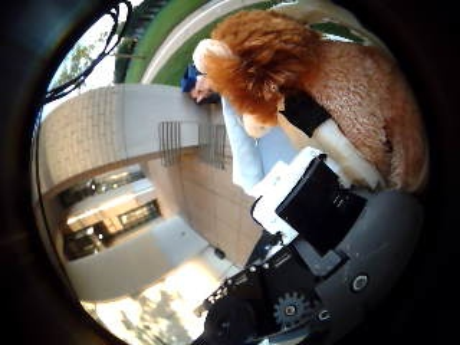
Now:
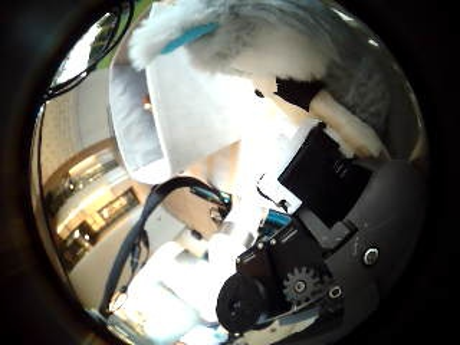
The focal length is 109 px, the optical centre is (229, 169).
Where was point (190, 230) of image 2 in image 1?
[213, 249]
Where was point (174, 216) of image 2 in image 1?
[199, 233]
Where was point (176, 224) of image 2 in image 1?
[200, 241]
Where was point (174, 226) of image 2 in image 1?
[198, 242]
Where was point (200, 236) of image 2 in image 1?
[223, 255]
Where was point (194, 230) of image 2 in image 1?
[218, 249]
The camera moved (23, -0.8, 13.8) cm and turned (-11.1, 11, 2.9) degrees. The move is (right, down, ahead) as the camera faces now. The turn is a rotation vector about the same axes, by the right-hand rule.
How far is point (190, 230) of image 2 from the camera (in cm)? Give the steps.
Same point in image 1: (213, 249)
Lens distortion: too large to triangulate
Depth by eye ≈ 286.5 cm
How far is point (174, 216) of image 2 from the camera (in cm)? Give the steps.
Same point in image 1: (199, 233)
Lens distortion: too large to triangulate
Depth by eye ≈ 305.8 cm
